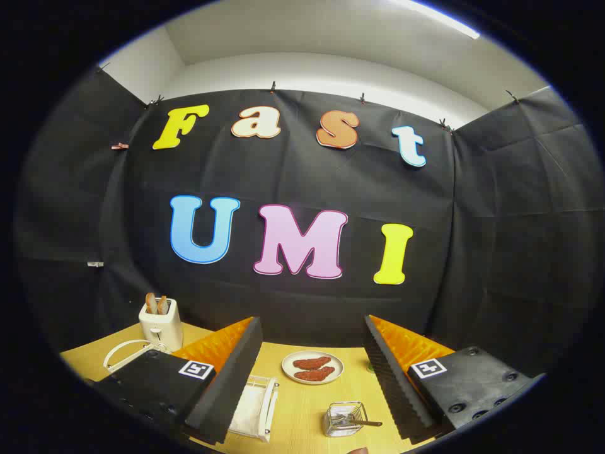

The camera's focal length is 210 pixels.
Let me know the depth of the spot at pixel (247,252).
775 millimeters.

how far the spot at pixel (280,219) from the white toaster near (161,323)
607 millimeters.

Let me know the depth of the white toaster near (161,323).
447 millimeters.

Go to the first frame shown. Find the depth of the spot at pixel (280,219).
793 millimeters.

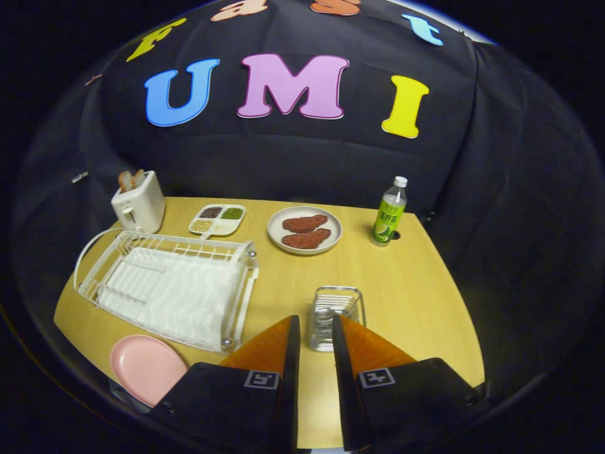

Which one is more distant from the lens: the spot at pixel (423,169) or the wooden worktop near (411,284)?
The spot at pixel (423,169).

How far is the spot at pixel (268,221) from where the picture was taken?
610 millimeters.

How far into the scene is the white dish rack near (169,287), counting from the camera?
367 millimeters.

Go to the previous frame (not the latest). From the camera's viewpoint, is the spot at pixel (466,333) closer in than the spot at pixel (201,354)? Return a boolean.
False

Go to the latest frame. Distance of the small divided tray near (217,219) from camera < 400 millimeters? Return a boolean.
False

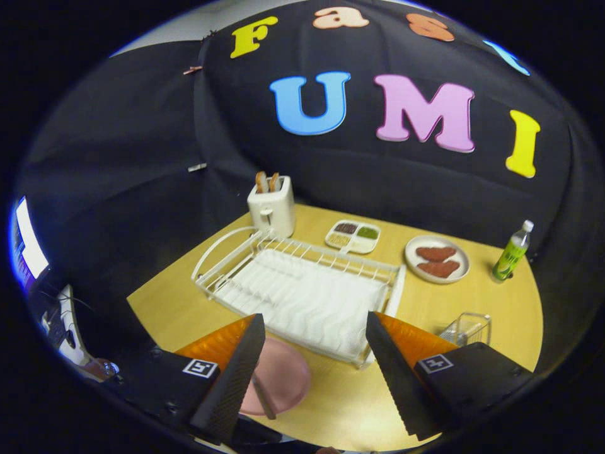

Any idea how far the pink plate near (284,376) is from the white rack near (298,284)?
251 millimeters.

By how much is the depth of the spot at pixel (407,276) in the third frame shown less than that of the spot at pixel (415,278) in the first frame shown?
367 millimeters.

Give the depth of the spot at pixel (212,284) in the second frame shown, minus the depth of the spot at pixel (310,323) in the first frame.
-373 millimeters.

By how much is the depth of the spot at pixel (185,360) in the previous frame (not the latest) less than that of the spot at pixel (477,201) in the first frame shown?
515 millimeters.

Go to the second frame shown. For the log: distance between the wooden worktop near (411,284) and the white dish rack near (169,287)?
555 millimeters.

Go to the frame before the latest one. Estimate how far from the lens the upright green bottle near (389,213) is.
480 millimeters.

